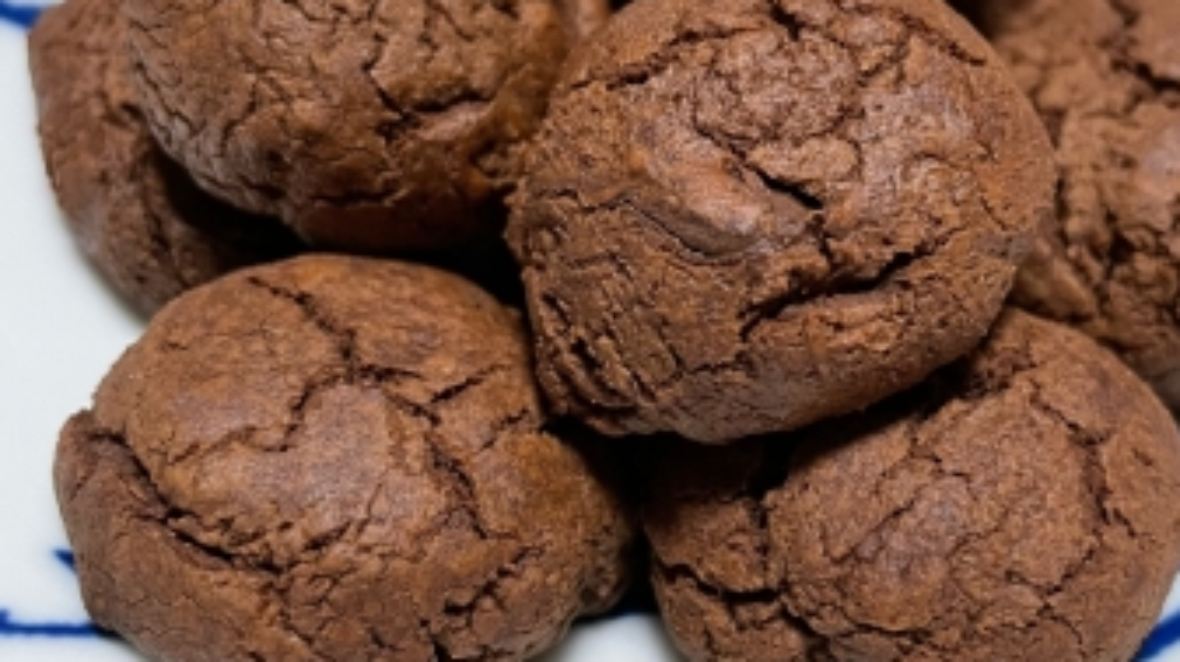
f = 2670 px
Question: Distance of the round cookie @ <337, 488> from the lens?
Answer: ~21.7cm

Question: Along the viewing direction, how far away is the spot at <166, 471>?
Answer: ~21.7cm

Question: Quick one: depth of the spot at <873, 169>?
Answer: ~20.7cm

Question: How far is the spot at <796, 618> from me, looking through this camera?
Answer: ~22.1cm

Question: Depth estimate for the spot at <355, 474>, please.
Answer: ~21.8cm

